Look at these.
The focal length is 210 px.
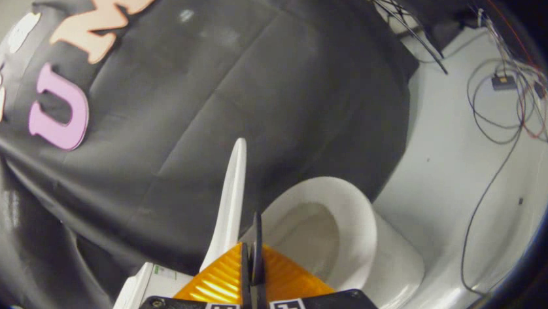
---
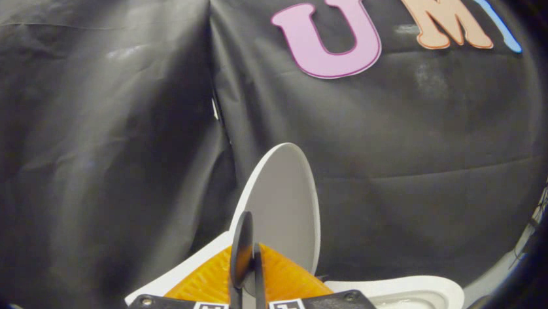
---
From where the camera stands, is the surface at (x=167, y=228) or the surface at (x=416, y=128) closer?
the surface at (x=167, y=228)
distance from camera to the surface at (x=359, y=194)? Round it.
50cm
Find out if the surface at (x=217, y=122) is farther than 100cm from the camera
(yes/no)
no
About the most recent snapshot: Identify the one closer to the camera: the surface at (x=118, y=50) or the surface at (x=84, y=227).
the surface at (x=84, y=227)
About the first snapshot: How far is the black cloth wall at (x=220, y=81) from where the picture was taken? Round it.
46cm
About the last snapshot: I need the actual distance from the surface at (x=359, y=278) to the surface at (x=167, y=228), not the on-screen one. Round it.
57cm
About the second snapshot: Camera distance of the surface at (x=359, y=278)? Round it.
50cm
